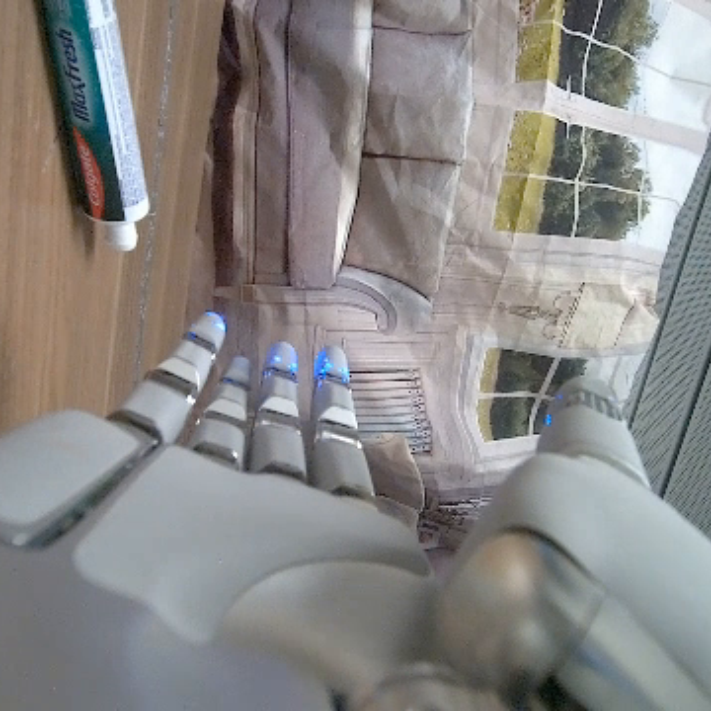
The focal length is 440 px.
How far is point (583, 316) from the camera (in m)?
0.723
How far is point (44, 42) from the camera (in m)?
0.199
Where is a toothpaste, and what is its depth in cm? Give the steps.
Location: (93, 109)
Endpoints: (63, 130), (133, 117)
Span in the image = sqrt((133 - 63)^2 + (130 - 117)^2) = 71 px
Actual span: about 3.5 cm
Distance = focal length * actual span / span in the image = 440 * 3.5 / 71 = 21.7 cm
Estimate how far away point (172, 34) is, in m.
0.388
